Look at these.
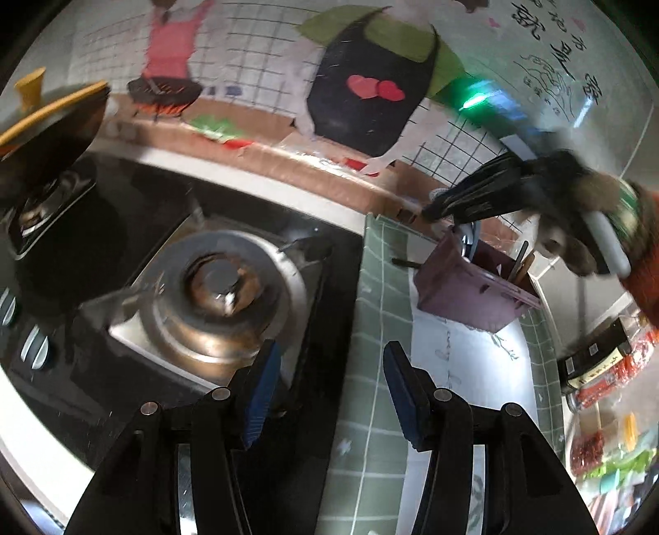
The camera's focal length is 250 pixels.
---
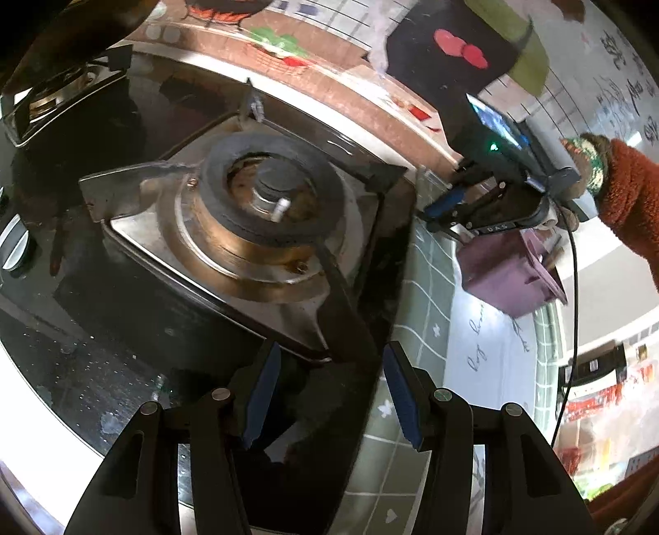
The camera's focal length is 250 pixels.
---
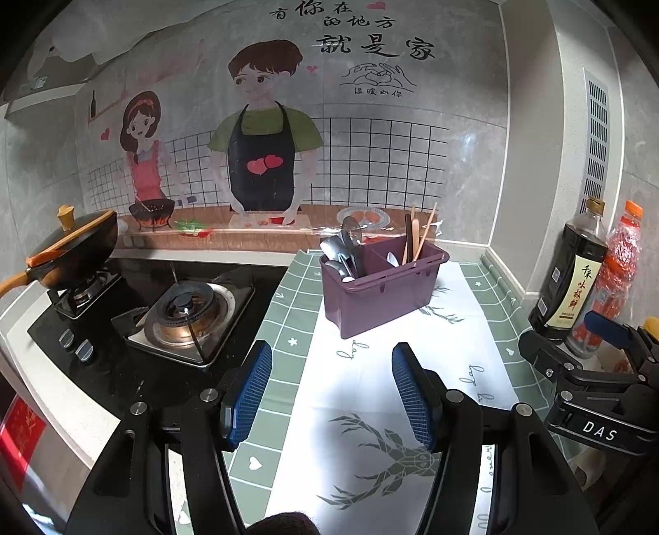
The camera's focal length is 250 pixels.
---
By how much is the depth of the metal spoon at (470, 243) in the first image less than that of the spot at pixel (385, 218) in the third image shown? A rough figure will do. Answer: 22 cm
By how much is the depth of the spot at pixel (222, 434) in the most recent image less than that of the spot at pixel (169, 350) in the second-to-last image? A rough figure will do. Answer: 6 cm
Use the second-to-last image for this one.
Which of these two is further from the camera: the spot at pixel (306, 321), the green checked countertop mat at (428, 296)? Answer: the green checked countertop mat at (428, 296)
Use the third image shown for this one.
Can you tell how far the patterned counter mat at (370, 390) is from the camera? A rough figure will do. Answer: 29 cm
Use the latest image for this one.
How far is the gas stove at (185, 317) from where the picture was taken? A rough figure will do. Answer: 35 cm
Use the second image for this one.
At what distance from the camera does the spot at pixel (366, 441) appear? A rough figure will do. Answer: 16 cm
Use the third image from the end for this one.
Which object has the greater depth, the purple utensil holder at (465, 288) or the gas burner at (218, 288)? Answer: the purple utensil holder
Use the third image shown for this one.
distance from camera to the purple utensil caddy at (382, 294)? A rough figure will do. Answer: 35 cm
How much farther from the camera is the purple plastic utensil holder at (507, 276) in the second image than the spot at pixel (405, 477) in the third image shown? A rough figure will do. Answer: 8 cm
